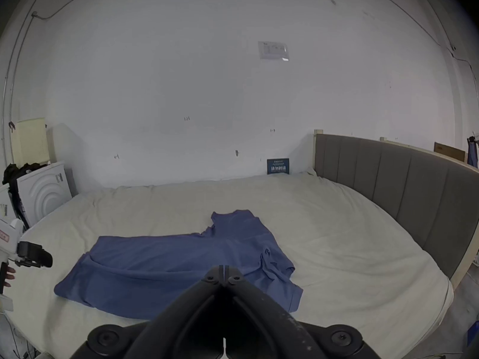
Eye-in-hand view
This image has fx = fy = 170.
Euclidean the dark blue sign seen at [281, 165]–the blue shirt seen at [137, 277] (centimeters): 116.5
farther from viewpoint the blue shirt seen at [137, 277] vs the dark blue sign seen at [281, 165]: dark blue sign
